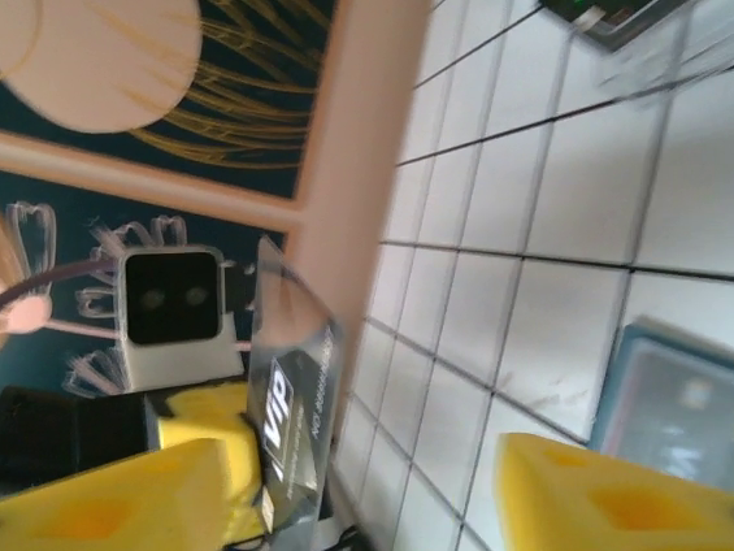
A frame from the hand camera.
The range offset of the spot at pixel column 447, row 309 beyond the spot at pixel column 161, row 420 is 30 centimeters.
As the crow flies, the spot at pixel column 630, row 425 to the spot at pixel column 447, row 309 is 23 centimeters.
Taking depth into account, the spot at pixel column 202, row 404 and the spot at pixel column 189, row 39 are 60 centimeters apart.
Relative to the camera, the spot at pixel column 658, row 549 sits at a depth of 6 centimeters.
